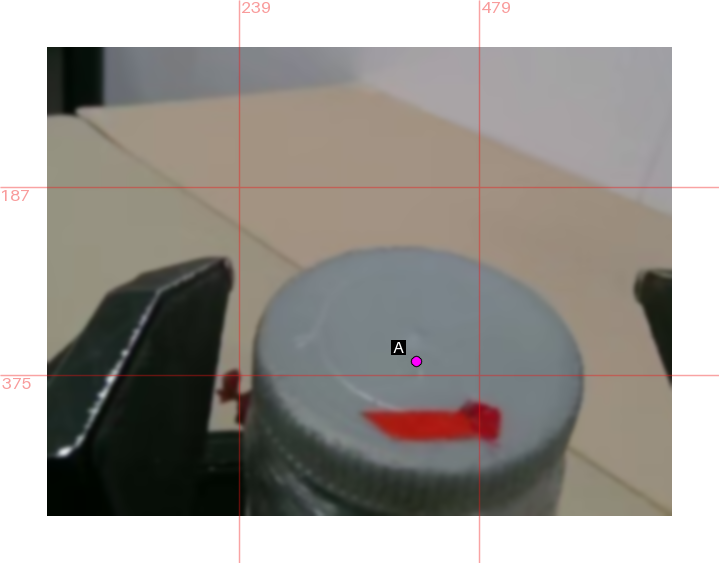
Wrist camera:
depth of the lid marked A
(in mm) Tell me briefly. Somewhere near 79 millimeters.
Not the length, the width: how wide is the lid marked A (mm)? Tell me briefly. Maybe 39 millimeters.
